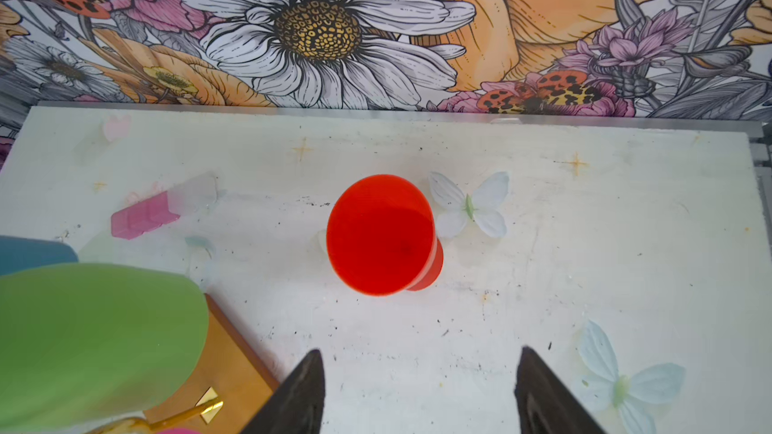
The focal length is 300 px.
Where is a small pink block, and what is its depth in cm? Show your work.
Pixel: (143, 217)
Endpoints: (111, 231), (167, 207)
Span in pixels = sqrt((167 - 111)**2 + (231 - 207)**2) = 61 px
True span ~ 8.6 cm
Depth = focal length * true span / span in pixels = 300 * 8.6 / 61 = 42.3 cm
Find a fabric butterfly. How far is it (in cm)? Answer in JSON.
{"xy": [466, 207], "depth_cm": 38.4}
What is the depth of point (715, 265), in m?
0.335
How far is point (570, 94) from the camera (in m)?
0.383
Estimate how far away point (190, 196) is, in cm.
42.6
